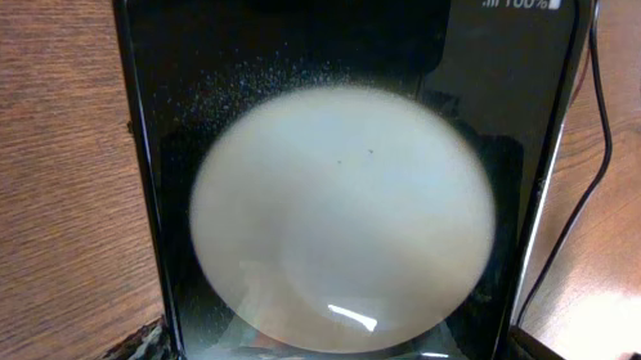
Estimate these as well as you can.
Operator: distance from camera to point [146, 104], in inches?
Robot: 2.9 inches
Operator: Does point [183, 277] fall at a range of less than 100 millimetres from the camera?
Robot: yes
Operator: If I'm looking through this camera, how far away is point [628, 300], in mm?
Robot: 487 millimetres
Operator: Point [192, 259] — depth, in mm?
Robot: 83 millimetres
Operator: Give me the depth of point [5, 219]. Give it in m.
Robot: 0.126 metres
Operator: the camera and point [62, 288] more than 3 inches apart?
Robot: yes
